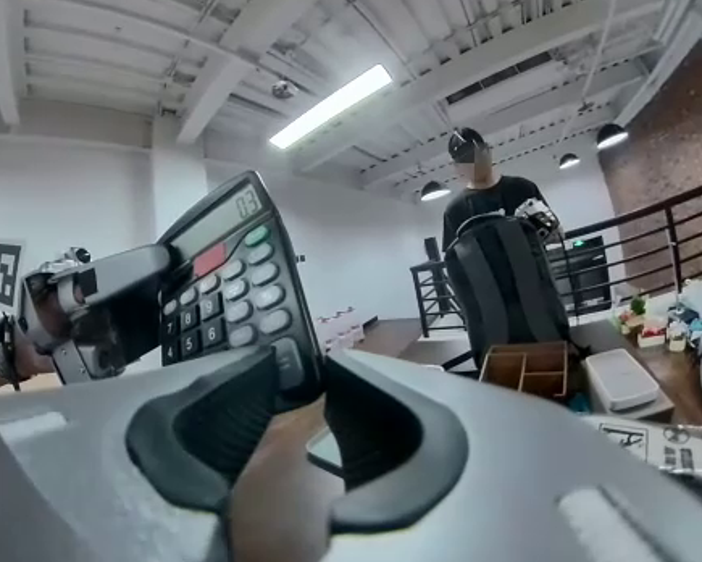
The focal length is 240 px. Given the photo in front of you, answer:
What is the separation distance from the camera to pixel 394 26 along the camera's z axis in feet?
4.588

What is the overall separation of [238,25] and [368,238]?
393.8 cm

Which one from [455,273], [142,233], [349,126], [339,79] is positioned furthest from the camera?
[349,126]

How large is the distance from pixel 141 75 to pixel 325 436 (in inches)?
103.79

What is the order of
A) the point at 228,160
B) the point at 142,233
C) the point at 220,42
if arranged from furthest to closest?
the point at 228,160 → the point at 142,233 → the point at 220,42

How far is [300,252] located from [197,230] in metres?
3.225

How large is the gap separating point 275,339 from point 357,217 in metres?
4.498

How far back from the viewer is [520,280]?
0.613 m

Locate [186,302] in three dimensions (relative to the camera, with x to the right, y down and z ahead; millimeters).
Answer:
(-100, 17, 130)

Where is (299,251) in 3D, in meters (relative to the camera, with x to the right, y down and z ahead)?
(-0.704, -0.403, 3.284)

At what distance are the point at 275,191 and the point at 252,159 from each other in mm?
535

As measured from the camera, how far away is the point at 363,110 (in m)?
2.565

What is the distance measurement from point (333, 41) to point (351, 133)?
4.319 feet

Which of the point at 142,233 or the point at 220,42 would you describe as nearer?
the point at 220,42

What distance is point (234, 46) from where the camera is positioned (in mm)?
982

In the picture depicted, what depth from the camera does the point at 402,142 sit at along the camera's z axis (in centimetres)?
381.9

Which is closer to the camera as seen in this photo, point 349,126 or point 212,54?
point 212,54

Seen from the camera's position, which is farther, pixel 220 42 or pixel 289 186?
pixel 289 186

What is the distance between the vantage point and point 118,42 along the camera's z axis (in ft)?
2.258

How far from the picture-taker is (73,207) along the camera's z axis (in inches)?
45.48

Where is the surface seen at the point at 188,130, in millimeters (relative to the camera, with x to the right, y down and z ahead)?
(-1444, -1333, 1590)

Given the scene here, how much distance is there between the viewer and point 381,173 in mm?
4494

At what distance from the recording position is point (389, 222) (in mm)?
5361
